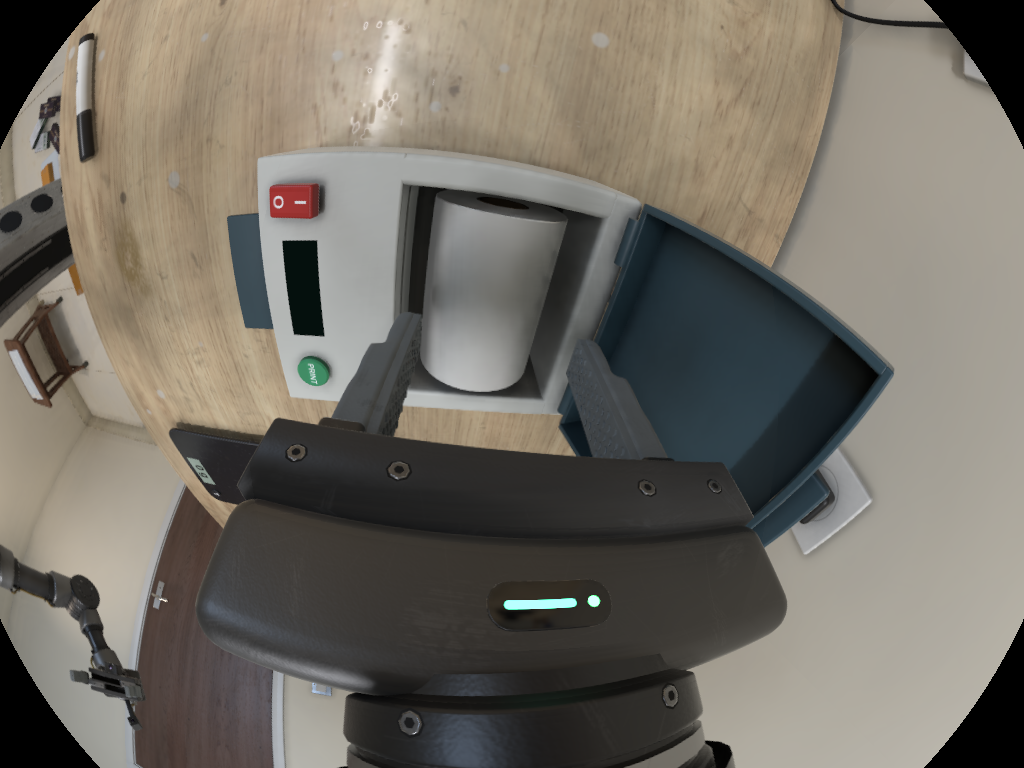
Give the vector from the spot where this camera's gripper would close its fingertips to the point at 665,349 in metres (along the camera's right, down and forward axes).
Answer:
(0.084, 0.000, 0.008)

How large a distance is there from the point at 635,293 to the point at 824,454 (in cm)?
12.4

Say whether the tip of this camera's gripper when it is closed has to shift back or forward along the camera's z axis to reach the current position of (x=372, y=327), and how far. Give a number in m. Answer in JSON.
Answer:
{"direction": "forward", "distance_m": 0.019}

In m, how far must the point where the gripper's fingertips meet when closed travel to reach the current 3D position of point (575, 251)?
0.078

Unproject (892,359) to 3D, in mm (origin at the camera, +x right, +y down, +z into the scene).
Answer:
(294, -19, 142)

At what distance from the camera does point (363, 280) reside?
0.153 metres

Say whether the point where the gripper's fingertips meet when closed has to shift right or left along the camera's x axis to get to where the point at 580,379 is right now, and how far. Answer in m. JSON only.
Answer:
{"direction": "right", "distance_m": 0.035}

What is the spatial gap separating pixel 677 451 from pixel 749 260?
0.328ft

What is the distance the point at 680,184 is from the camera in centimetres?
20.4

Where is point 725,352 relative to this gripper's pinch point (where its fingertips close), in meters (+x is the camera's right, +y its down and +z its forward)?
(0.099, 0.004, -0.025)

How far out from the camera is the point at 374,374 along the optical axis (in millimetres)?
99

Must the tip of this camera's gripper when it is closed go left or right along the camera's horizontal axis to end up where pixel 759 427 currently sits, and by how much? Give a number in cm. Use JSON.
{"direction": "right", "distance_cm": 10.8}

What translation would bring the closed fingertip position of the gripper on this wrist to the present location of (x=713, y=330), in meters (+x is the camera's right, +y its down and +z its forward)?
(0.096, -0.006, -0.020)

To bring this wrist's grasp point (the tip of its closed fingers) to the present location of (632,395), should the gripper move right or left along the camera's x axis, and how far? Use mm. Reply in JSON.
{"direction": "right", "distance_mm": 51}

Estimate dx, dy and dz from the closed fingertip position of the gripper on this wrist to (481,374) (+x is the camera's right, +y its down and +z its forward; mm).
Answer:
(-11, 12, 43)

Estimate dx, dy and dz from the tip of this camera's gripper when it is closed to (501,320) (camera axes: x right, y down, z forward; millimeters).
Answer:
(1, -15, 22)

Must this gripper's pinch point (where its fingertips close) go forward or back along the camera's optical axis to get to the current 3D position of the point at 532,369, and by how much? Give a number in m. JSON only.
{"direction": "forward", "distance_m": 0.095}

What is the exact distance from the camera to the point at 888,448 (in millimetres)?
140

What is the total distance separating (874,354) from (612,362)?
5.79 inches

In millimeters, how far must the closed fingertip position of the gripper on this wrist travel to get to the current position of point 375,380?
67
